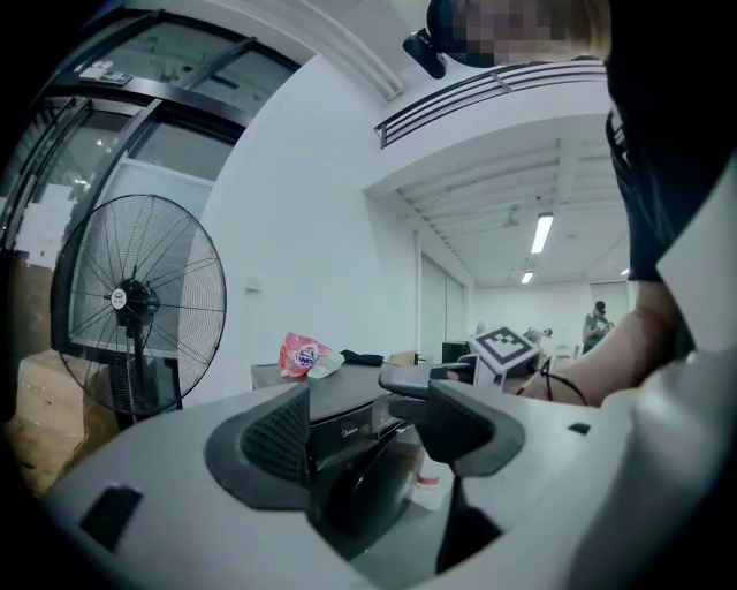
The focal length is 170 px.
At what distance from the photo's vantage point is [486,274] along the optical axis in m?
4.439

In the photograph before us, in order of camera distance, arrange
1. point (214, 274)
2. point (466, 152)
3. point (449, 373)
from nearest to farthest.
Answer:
point (449, 373), point (214, 274), point (466, 152)

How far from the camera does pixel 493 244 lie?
9.589 feet

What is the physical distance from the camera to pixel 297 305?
1.122 metres

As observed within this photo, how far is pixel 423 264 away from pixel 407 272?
0.790 m

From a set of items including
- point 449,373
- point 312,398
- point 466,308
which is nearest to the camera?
point 449,373

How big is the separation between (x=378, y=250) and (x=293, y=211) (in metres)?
0.967

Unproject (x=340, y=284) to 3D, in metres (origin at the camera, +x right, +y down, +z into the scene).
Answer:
(-0.246, -0.092, 1.414)

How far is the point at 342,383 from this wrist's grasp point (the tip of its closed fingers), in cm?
52.7

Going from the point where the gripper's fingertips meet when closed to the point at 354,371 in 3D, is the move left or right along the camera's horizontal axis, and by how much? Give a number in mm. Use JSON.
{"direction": "left", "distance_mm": 77}

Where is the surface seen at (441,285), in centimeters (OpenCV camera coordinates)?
(153.5, -21.5, 355.9)

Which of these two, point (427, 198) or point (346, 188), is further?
point (427, 198)

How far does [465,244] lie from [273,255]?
338.4 cm

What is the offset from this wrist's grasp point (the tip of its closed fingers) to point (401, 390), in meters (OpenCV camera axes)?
(0.021, 0.036, 0.040)

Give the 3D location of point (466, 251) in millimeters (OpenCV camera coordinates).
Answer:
(2090, -939, 3402)

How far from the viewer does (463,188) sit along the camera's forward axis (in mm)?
1807

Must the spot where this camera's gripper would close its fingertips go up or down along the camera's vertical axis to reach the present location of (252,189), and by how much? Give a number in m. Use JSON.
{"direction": "up", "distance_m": 0.743}

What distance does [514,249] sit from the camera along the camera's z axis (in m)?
2.889

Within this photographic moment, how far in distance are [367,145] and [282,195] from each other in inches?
61.23

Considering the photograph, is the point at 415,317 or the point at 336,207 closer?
the point at 336,207

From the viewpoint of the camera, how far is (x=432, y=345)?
2977 millimetres

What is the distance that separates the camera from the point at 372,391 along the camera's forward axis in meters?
0.505

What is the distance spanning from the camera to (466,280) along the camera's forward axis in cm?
462.7

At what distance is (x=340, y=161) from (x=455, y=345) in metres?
2.877

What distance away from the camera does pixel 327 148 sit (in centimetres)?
135.5

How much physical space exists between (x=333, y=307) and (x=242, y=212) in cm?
91.3

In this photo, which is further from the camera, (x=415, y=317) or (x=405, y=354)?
(x=415, y=317)
